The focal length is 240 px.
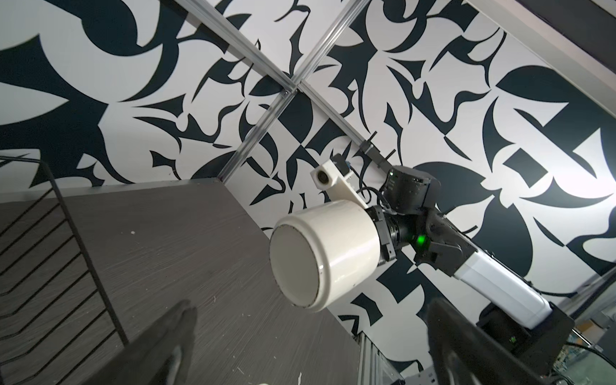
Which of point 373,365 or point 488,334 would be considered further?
point 373,365

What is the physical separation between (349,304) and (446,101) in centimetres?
70.7

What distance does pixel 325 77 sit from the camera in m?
0.827

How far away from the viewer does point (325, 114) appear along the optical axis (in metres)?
0.839

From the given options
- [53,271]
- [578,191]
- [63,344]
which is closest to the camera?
[63,344]

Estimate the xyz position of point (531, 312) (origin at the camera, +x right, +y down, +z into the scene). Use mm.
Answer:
(327, 164, 362)

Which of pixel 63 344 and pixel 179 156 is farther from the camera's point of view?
pixel 179 156

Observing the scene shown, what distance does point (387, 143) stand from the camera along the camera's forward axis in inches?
30.87

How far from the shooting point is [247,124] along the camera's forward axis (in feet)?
2.777

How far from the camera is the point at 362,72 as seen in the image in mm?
789

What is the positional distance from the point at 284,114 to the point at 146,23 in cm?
53.7

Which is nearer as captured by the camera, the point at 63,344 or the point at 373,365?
the point at 63,344

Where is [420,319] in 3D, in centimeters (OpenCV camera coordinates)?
(37.0, 38.8, 81.1)

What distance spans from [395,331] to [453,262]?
0.613 meters

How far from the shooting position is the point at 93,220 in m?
0.456

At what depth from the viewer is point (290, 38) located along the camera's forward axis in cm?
66.8

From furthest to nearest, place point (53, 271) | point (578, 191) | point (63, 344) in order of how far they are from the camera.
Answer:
point (578, 191) > point (53, 271) > point (63, 344)

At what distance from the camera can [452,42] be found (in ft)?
2.300

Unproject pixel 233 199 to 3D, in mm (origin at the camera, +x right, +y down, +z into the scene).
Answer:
(-275, 20, 883)

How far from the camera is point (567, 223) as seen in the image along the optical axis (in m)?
0.661

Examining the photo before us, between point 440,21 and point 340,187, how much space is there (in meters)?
0.710

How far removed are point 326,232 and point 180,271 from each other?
17.28 inches

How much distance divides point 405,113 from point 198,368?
2.609 feet
